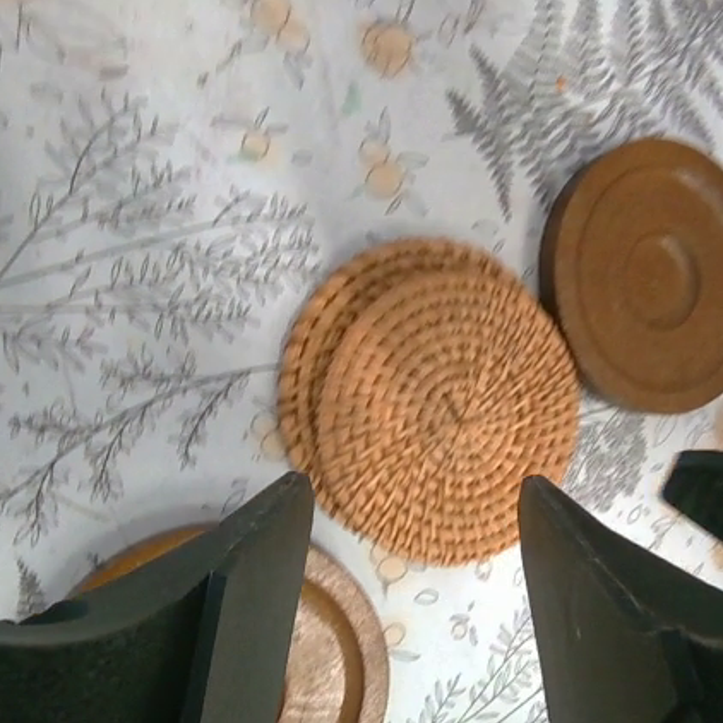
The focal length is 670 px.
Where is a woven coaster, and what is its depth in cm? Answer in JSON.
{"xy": [449, 393], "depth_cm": 22.3}
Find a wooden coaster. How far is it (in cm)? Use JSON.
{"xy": [651, 269], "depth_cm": 26.6}
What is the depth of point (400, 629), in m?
0.234
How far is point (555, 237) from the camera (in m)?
0.242
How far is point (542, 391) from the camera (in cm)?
23.8
